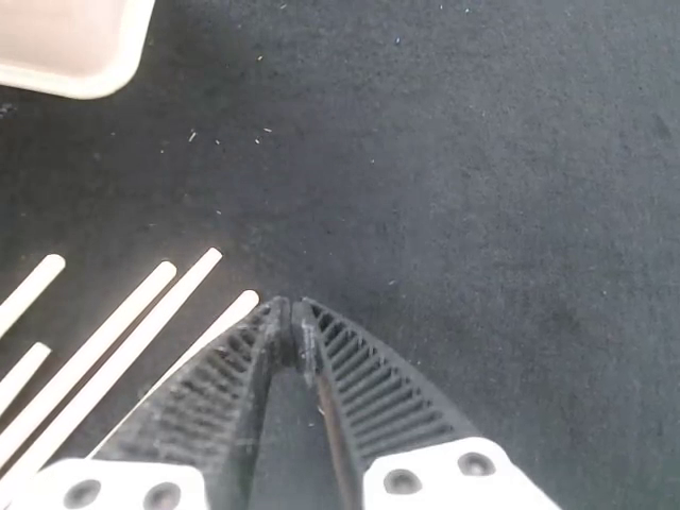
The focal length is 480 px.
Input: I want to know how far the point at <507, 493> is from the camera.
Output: about 7.4 centimetres
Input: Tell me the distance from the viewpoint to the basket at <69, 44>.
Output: about 15.1 centimetres
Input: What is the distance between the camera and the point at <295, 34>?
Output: about 18.3 centimetres
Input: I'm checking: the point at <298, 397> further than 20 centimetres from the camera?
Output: no
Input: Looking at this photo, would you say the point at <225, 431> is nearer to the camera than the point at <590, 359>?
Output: yes
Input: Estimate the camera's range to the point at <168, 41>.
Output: about 17.3 centimetres
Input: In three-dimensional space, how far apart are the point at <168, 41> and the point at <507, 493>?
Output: about 17.2 centimetres
